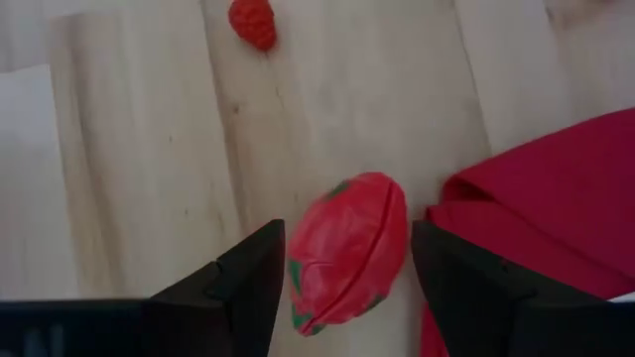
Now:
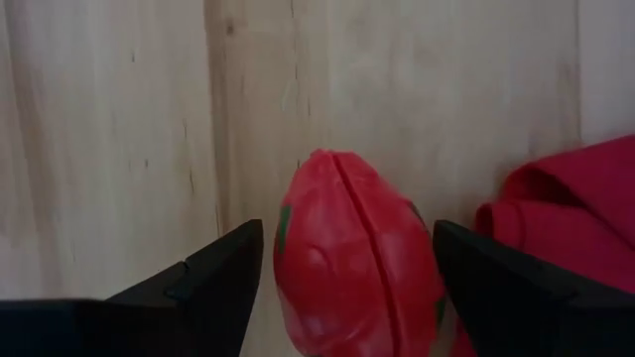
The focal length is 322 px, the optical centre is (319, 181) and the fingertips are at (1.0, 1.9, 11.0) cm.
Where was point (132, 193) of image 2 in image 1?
[177, 236]
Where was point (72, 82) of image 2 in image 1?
[129, 162]
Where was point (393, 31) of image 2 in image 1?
[349, 96]
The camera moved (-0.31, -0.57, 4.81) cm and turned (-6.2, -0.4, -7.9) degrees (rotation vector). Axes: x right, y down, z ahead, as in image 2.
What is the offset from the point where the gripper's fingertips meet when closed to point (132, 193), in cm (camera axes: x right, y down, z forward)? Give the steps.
Match in image 1: (177, 236)
Lens distortion: small
Without the rotation = (177, 236) rotated by (6.2, 0.4, 7.9) degrees = (177, 181)
Disparity in x = 177 - 132 = 45 px
Pixels from centre = 177 - 319 = -142 px
Depth = (focal length * move right - pixels from centre * move ahead) / disparity = (322 * (-0.31) - (-142) * 4.81) / 45 = (-99.82 - (-683.02)) / 45 = 583.2 / 45 = 13.0 cm
Right of the camera = (x - centre x) * depth / focal length = (132 - 319) * 13.0 / 322 = -7.5 cm
Down from the camera = (y - centre y) * depth / focal length = (193 - 181) * 13.0 / 322 = 0.5 cm
Offset = (right, down, depth) - fingertips = (-7.5, 0.5, 13.0) - (1.0, 1.9, 11.0) = (-8.5, -1.4, 2.0) cm
If I closed now, would that point be between the fingertips? no
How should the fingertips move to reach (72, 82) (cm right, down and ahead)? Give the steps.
Match in image 1: (129, 162)
Lens distortion: small
Without the rotation = (129, 162) rotated by (6.2, 0.4, 7.9) degrees = (136, 101)
Disparity in x = 136 - 72 = 64 px
Pixels from centre = 136 - 319 = -183 px
Depth = (focal length * move right - pixels from centre * move ahead) / disparity = (322 * (-0.31) - (-183) * 4.81) / 64 = (-99.82 - (-880.23)) / 64 = 780.41 / 64 = 12.2 cm
Right of the camera = (x - centre x) * depth / focal length = (72 - 319) * 12.2 / 322 = -9.4 cm
Down from the camera = (y - centre y) * depth / focal length = (82 - 181) * 12.2 / 322 = -3.8 cm
Offset = (right, down, depth) - fingertips = (-9.4, -3.8, 12.2) - (1.0, 1.9, 11.0) = (-10.4, -5.7, 1.2) cm
If I closed now, would that point be between the fingertips? no
